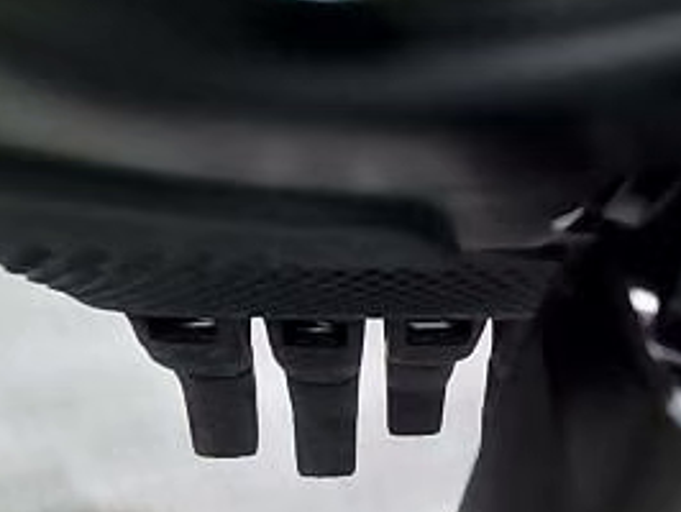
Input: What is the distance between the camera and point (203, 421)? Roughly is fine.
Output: 18 centimetres.
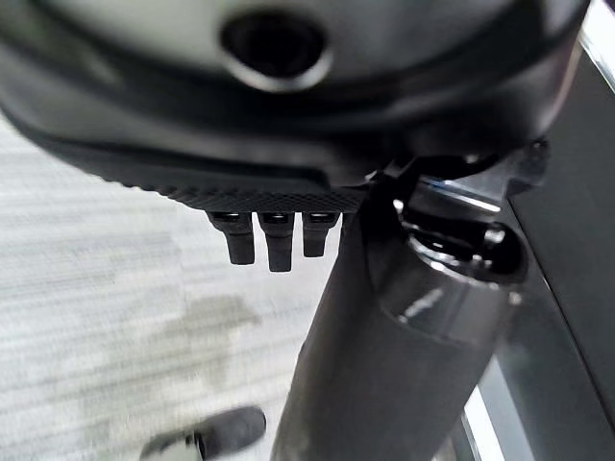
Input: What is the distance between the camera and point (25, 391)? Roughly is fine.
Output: 46 centimetres.
